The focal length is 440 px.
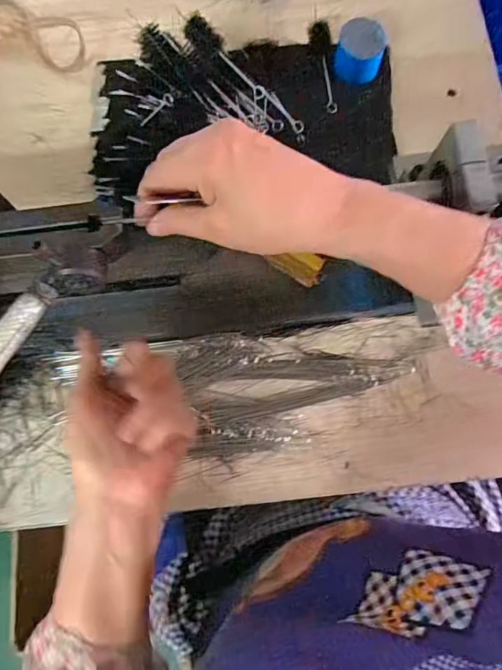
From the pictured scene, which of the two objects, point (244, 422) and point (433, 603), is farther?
point (244, 422)

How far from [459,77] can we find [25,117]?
484 mm

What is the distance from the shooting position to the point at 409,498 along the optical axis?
0.42 m

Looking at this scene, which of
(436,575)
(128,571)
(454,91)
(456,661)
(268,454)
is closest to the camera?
(456,661)

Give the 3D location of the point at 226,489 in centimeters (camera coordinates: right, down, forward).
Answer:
(-2.2, 14.3, 40.6)

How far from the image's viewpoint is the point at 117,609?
282mm

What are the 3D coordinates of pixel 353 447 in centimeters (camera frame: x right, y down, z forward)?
(9.6, 10.6, 41.3)

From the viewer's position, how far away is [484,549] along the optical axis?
9.85 inches

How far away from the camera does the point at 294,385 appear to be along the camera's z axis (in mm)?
425

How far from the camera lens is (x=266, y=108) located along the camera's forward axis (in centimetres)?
46.5

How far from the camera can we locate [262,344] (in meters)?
0.43

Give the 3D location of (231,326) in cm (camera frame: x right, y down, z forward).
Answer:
(-1.9, -0.8, 43.0)

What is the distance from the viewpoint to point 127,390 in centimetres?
28.1

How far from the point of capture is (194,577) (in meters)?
0.44

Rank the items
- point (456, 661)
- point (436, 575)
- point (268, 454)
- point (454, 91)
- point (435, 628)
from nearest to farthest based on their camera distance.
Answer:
point (456, 661) → point (435, 628) → point (436, 575) → point (268, 454) → point (454, 91)

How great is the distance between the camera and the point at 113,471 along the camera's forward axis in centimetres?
28.8

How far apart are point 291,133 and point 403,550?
0.40 meters

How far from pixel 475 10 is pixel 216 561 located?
665mm

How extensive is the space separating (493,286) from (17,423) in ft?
1.37

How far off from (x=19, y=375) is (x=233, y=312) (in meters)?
0.22

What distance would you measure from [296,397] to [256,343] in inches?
2.54

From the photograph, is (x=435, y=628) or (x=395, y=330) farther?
(x=395, y=330)
